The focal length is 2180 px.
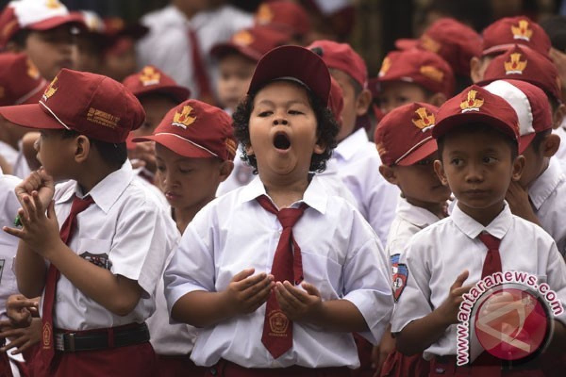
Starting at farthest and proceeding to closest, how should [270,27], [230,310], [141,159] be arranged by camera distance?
[270,27] > [141,159] > [230,310]

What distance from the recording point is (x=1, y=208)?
988 cm

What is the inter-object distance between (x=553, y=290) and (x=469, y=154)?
626 millimetres

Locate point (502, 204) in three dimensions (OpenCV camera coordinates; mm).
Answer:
(885, 64, 8781)

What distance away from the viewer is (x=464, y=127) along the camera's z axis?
867cm

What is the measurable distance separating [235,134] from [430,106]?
59.5 inches

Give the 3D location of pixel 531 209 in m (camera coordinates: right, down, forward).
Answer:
(1.09, 0.09, 9.54)

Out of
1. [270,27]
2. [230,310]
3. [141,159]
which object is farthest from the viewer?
[270,27]

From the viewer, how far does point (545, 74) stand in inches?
436

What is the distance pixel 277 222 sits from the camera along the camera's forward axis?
870 centimetres

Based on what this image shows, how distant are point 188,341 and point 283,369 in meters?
1.41

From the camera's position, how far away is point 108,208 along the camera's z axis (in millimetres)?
8992

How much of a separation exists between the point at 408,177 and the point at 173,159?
112 cm

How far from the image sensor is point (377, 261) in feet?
28.2

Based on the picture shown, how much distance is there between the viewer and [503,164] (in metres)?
8.59

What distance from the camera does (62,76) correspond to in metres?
9.19

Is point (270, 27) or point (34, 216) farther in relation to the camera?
point (270, 27)

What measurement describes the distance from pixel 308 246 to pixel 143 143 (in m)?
3.64

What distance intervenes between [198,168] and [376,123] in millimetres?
6657

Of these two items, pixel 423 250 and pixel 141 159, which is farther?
pixel 141 159

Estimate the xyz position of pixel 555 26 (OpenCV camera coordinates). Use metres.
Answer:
(1.75, -1.04, 14.04)

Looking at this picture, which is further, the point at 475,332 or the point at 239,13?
the point at 239,13

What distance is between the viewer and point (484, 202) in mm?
8555
